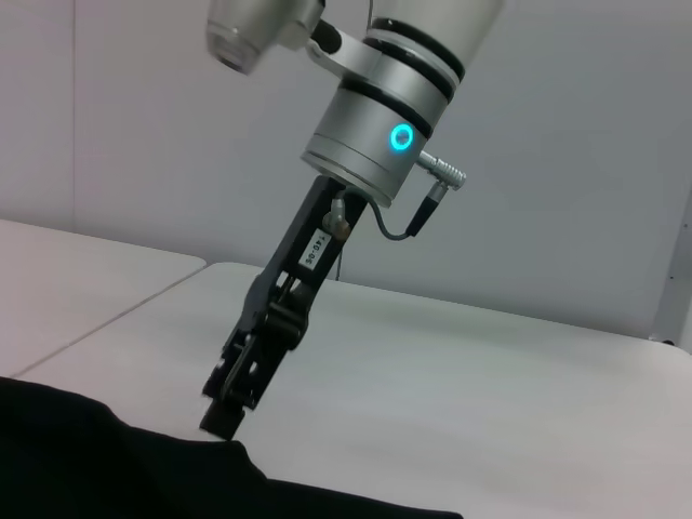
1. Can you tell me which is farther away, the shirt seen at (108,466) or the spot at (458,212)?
The spot at (458,212)
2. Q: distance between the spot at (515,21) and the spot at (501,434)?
~464 mm
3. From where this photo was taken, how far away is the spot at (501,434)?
~516 mm
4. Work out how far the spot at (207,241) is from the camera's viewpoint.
~881 mm
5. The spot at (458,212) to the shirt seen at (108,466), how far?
~525 mm
